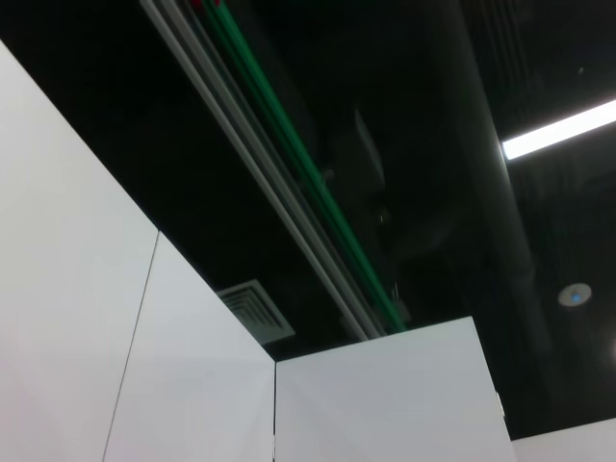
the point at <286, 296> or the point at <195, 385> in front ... the point at <195, 385>
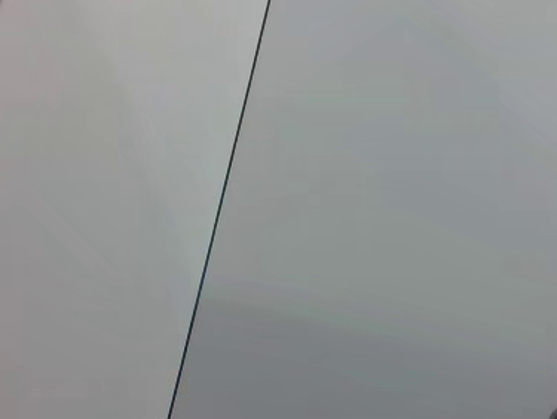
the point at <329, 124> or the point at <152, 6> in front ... the point at <152, 6>
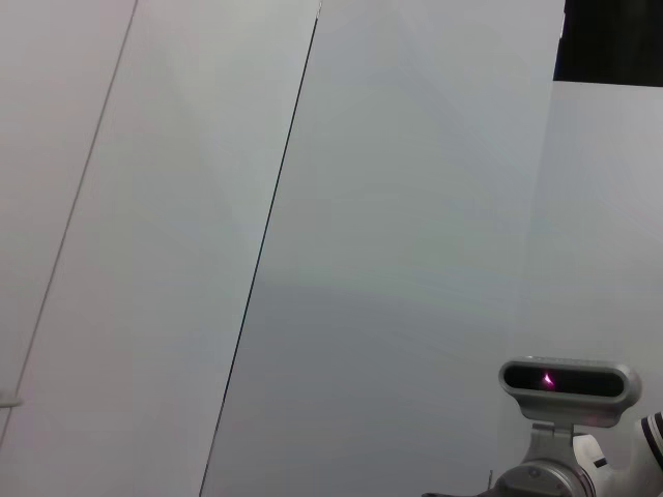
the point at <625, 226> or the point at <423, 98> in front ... the point at <423, 98>
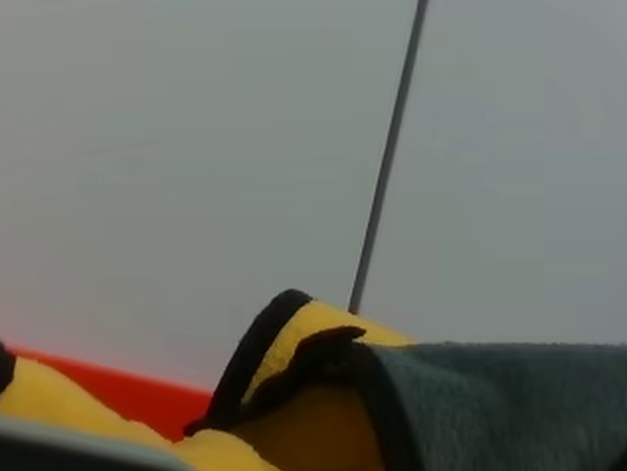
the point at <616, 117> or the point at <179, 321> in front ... the point at <179, 321>
